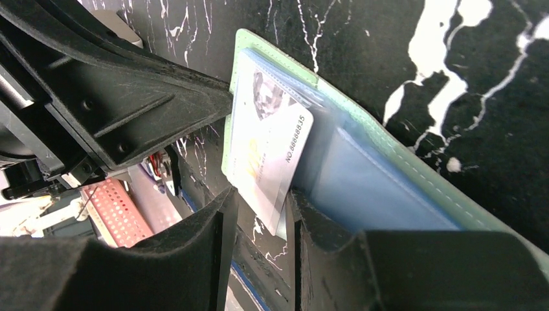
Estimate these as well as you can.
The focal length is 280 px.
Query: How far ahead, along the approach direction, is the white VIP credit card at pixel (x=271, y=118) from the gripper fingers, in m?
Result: 0.017
